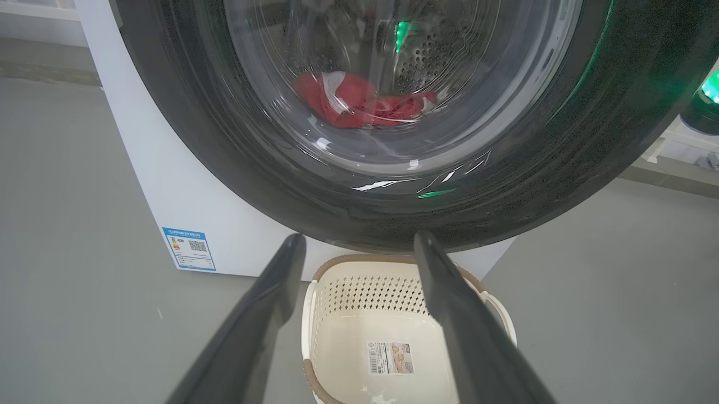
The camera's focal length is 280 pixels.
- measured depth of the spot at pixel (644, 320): 0.626 m.
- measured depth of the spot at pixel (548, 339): 0.551 m.
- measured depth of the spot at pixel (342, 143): 0.375 m.
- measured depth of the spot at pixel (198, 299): 0.506 m.
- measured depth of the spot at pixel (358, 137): 0.387 m.
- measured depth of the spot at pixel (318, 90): 0.376 m.
